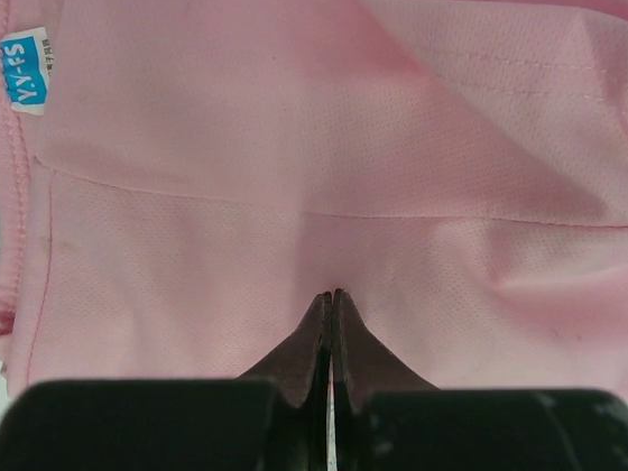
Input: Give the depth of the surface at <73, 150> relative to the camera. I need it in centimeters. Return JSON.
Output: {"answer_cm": 14.7}
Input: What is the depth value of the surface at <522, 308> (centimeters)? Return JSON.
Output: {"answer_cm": 14.6}
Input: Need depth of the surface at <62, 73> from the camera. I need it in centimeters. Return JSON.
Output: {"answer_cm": 14.1}
